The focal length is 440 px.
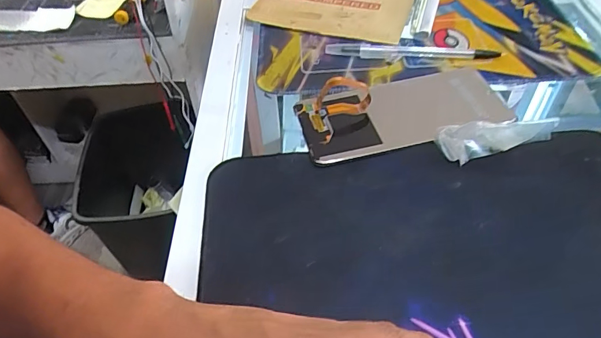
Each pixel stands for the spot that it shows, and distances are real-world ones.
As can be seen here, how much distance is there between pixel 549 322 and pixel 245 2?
40.2 cm

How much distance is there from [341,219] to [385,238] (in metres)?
0.03

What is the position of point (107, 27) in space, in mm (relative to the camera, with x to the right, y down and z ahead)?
(-435, -318, 988)

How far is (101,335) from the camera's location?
0.19m

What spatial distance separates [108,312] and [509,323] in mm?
204

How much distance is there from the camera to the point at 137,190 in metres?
1.38

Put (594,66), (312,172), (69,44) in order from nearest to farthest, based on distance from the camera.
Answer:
1. (312,172)
2. (594,66)
3. (69,44)

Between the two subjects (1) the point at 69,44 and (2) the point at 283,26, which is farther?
(1) the point at 69,44

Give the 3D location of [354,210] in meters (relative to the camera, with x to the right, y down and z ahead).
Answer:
(0.035, 0.026, 0.281)

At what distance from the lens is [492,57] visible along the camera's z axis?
1.294 feet

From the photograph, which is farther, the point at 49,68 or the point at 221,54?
the point at 49,68

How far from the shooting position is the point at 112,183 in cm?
136.2

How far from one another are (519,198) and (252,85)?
340 millimetres

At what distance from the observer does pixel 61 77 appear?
1.00m

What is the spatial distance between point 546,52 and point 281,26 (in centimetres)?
24.7

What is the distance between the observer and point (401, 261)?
0.847 feet

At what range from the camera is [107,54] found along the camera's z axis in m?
0.96

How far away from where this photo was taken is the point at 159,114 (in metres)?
1.22

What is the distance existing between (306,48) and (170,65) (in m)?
0.68

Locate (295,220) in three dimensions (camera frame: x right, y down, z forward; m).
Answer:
(-0.003, 0.033, 0.277)

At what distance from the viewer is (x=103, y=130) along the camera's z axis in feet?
4.16

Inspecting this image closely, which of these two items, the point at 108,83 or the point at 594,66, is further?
the point at 108,83

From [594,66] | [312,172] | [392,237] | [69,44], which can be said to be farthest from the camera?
[69,44]
